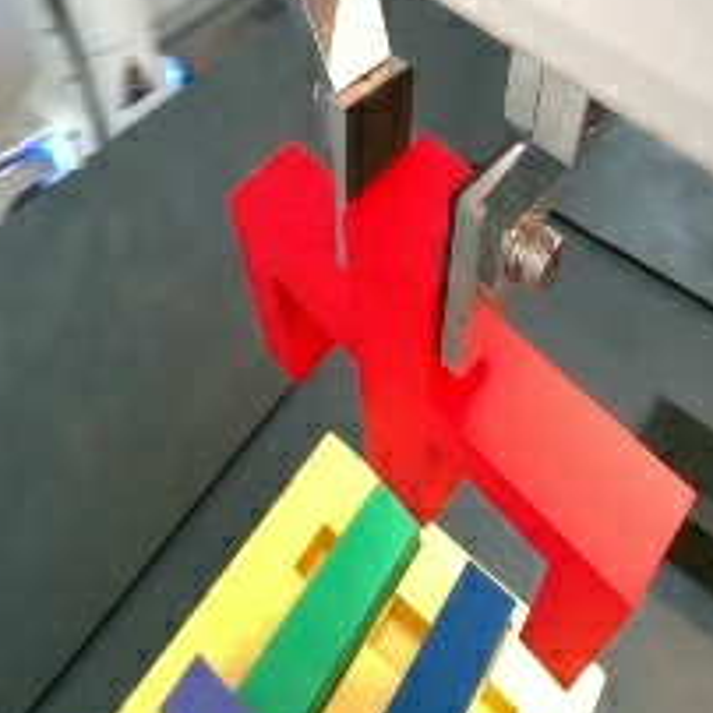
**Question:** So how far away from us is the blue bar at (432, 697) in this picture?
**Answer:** About 12.0 inches

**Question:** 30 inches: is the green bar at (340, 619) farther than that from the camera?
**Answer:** No

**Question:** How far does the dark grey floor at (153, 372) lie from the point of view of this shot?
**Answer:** About 17.4 inches

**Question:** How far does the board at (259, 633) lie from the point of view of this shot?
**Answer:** About 13.9 inches

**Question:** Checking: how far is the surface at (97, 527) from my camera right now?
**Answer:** About 16.2 inches

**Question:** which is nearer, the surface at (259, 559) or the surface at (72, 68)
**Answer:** The surface at (259, 559)

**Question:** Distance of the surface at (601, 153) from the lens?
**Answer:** About 23.7 inches

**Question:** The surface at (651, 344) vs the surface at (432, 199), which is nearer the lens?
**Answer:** The surface at (432, 199)

